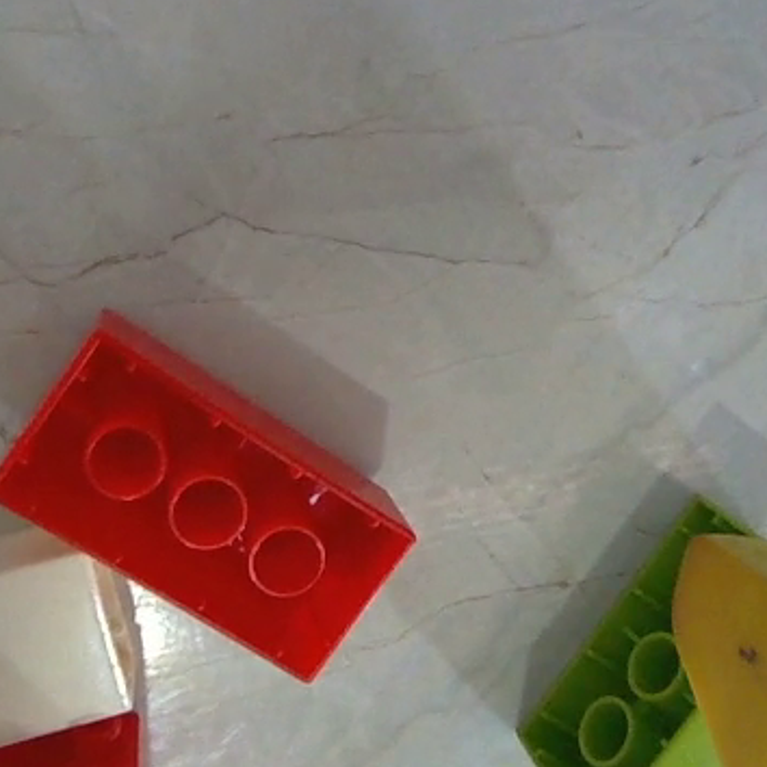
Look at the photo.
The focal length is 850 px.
Q: Which way should the green lego located at column 616, row 694 slide to get farther from the centre of the photo, right or left?
A: Right
Q: Which side of the green lego located at column 616, row 694, left or right from the camera's view, is farther from the upturned red lego located at column 200, row 495 for a hand to reach in?
A: Right
Q: Trimming one side off the image so that the pale block located at column 9, row 640 is cut out, which side goes, the right or left?
A: Left
Q: Viewed from the camera, which direction does the upturned red lego located at column 200, row 495 move if it trades places with the pale block located at column 9, row 640: left or right?
A: Left
